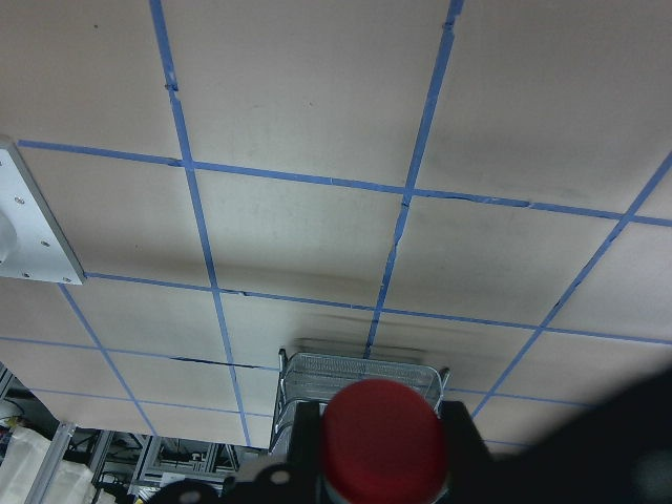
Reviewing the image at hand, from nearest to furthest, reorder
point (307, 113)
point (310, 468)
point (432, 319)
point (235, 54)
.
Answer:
point (310, 468) → point (235, 54) → point (307, 113) → point (432, 319)

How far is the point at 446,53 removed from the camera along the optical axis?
1.326ft

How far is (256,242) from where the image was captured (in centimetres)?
61.7

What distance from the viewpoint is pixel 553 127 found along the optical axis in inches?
17.68

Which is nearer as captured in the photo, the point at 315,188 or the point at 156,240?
the point at 315,188

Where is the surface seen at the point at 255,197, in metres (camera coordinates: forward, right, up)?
(0.556, -0.097, 0.061)

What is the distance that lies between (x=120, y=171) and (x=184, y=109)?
5.05 inches

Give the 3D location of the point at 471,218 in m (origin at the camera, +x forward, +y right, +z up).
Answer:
(0.550, 0.149, 0.037)

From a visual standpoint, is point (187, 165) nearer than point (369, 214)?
Yes

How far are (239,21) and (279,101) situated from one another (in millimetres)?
78

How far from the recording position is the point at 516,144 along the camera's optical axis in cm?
46.7

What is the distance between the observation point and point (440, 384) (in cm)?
82.1

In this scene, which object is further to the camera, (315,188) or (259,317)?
(259,317)

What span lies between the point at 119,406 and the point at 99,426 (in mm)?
197

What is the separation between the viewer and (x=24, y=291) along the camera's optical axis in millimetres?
765

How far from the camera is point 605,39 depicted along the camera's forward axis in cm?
38.3

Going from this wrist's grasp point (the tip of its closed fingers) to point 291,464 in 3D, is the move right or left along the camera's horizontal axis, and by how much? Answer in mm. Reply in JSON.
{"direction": "left", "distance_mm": 24}

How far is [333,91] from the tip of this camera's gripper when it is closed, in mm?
348

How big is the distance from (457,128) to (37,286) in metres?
0.668

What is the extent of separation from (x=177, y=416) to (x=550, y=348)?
839mm

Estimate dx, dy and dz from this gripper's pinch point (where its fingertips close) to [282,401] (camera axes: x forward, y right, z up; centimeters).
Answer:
(67.1, -11.1, -19.9)

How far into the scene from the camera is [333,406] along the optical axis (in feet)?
0.469

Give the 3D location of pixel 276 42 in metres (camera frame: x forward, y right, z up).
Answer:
(0.411, -0.054, 0.177)

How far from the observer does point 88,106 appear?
479 mm

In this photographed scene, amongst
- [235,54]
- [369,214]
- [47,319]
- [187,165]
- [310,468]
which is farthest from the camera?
[47,319]

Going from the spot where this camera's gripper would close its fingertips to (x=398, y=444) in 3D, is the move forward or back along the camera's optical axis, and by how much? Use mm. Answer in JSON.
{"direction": "back", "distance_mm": 26}

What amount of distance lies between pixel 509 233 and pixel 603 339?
11.33 inches
